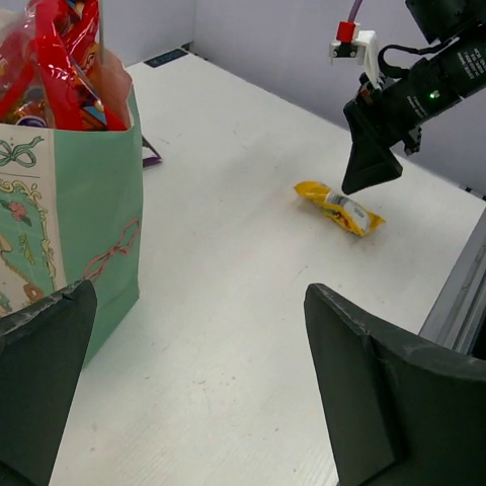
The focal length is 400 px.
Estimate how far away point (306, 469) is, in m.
0.368
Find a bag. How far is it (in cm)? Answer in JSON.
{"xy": [13, 213], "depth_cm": 25.7}
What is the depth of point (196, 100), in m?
0.757
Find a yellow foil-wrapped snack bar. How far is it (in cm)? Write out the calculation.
Pixel: (339, 208)
Endpoints: (298, 184), (373, 229)
Size in the image = √((373 - 298)² + (229 - 184)²) = 87 px
Actual size ≈ 12.2 cm
Distance = focal length × actual size / size in the image = 400 × 12.2 / 87 = 56.1 cm
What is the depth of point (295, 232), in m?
0.562
